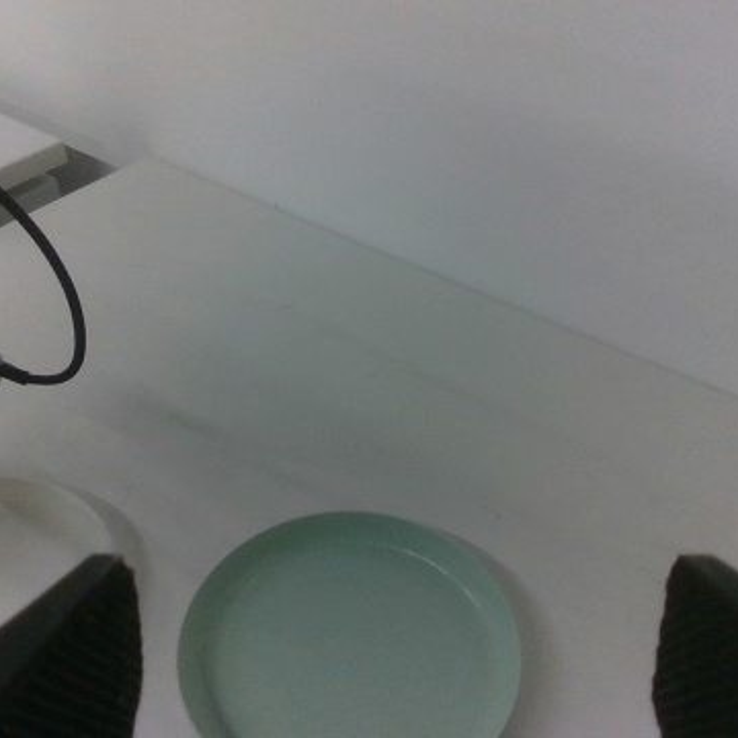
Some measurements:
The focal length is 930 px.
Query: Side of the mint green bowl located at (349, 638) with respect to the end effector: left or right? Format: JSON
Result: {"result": "left"}
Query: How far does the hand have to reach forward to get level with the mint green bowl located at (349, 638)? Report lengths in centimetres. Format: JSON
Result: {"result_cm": 33.9}
